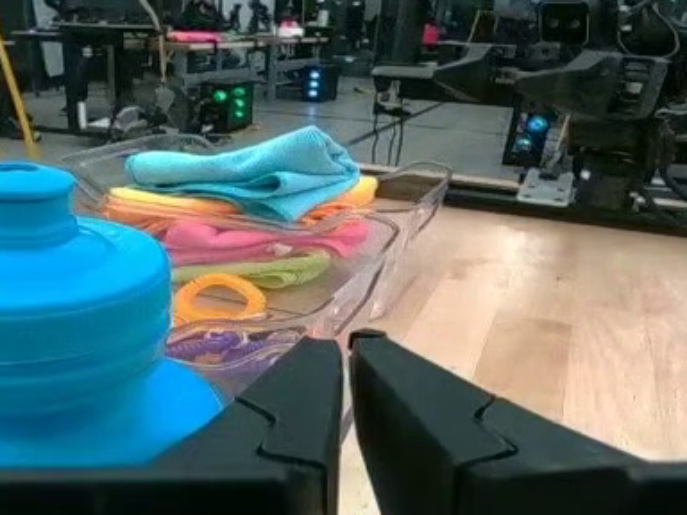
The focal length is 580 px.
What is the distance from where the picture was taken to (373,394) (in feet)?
0.287

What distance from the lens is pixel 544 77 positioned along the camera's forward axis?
495mm

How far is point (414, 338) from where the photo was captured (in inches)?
13.87

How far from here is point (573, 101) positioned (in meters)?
0.506

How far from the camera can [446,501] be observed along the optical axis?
0.199 ft

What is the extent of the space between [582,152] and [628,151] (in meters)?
0.039

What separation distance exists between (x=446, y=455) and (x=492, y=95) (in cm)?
49.4

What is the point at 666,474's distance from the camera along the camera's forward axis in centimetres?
3.5

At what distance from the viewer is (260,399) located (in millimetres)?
74

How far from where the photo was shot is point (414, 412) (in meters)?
0.071

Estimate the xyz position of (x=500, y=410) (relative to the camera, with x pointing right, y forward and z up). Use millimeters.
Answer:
(19, 72, -18)

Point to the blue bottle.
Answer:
[36, 342]

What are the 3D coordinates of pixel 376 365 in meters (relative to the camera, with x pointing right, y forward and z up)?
(0.005, 0.087, -0.016)
